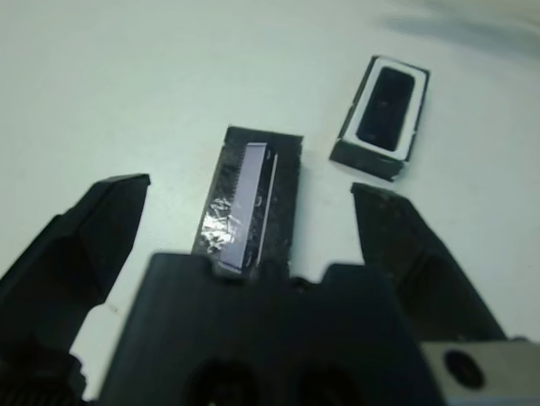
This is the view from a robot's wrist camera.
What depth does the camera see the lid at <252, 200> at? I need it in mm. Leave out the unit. 170
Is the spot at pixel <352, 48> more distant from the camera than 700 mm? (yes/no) no
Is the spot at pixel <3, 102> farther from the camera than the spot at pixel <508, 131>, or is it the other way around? spot at pixel <508, 131>
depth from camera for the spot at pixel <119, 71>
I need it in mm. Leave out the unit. 237
